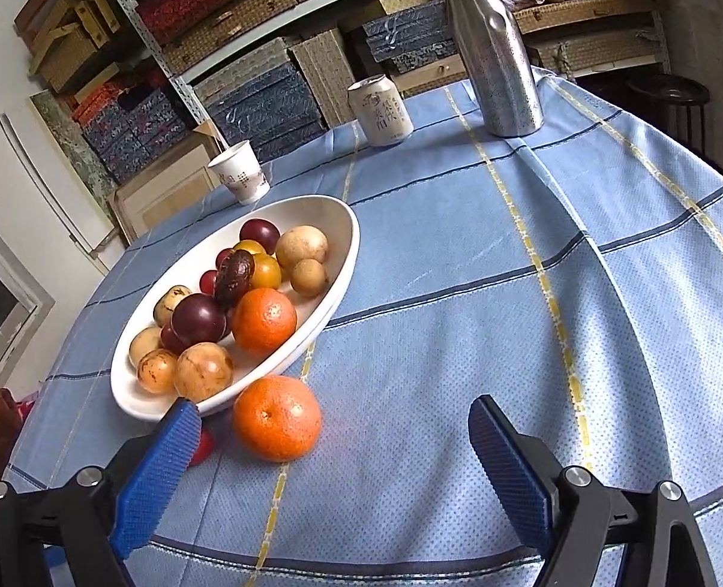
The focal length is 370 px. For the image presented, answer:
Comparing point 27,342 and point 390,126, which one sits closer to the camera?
point 390,126

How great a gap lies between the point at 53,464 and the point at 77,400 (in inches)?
3.73

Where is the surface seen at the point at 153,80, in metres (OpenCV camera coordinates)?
(-0.908, -0.969, 1.260)

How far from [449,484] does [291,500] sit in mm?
83

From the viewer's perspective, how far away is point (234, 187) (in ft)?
1.675

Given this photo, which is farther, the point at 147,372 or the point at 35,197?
the point at 35,197

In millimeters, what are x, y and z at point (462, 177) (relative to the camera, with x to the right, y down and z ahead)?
(97, -110, 329)

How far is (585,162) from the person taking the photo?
0.268 m

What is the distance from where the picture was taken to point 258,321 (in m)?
0.220

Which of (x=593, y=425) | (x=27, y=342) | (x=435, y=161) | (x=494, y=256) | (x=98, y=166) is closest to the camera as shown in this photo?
(x=593, y=425)

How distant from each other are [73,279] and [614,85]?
228.4 cm

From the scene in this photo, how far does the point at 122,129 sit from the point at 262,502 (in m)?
1.743

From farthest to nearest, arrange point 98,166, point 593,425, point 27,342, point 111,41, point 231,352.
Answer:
point 98,166 > point 111,41 > point 27,342 > point 231,352 > point 593,425

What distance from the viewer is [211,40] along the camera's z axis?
1.013 meters

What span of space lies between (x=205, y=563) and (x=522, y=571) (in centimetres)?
16.4

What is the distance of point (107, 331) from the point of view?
44.1 centimetres

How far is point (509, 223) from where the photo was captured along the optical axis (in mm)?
256

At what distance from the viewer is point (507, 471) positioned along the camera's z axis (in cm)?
8.3

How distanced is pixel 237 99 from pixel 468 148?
46.30 inches

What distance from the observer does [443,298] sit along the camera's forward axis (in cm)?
23.2

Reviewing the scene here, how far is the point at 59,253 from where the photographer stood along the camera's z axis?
1.153 meters

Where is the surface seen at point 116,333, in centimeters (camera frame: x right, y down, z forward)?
(-33.2, 5.4, 42.0)
